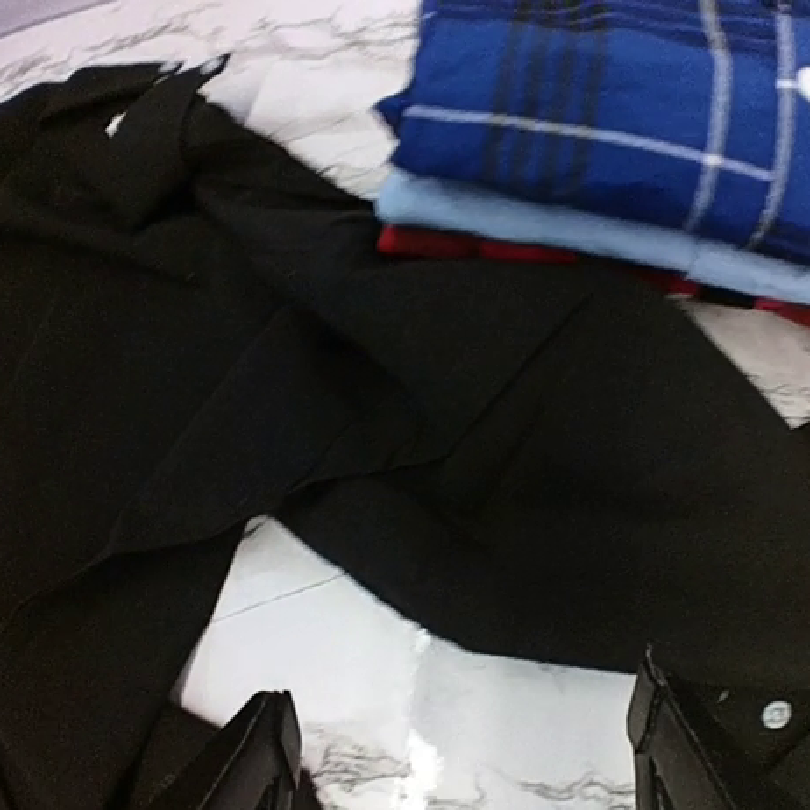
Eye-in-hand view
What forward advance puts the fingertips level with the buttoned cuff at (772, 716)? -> 2.5 inches
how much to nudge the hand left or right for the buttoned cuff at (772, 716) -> 5.2 inches to the right
